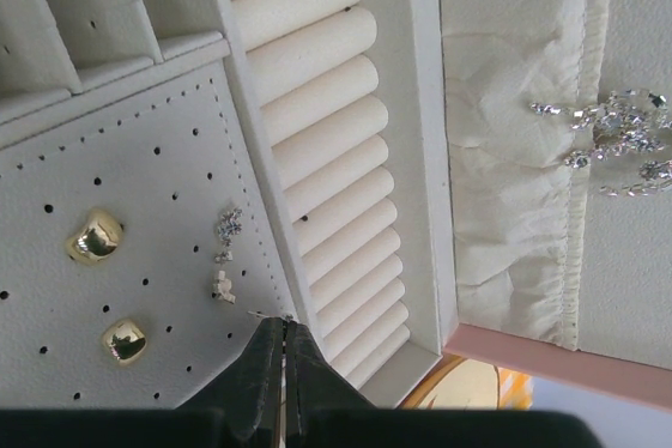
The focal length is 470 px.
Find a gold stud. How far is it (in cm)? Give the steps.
Position in the image: (102, 232)
Endpoints: (79, 260), (113, 216)
Apparent size = sqrt((113 - 79)**2 + (260 - 216)**2) = 56 px
Physical size ~ 1.2 cm
Distance from the camera = focal length * physical size / apparent size = 470 * 1.2 / 56 = 10.1 cm
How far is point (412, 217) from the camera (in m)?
0.190
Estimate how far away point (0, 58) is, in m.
0.101
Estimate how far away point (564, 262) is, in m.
0.185
